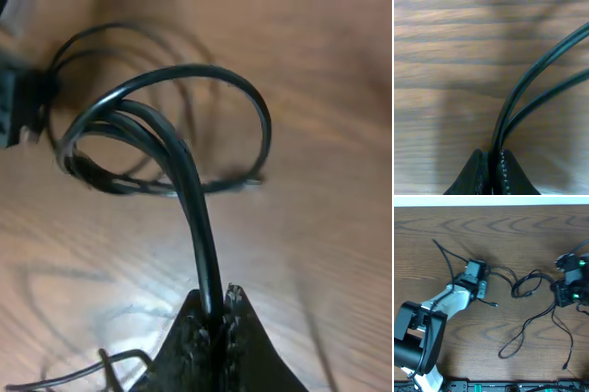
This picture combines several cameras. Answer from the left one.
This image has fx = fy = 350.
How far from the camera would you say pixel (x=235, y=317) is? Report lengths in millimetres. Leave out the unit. 75
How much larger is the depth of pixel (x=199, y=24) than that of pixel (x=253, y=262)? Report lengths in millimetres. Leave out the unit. 44
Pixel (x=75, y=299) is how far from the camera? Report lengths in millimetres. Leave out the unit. 334
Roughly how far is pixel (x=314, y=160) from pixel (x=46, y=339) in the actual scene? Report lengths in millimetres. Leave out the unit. 294
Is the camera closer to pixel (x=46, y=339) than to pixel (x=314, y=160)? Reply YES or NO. NO
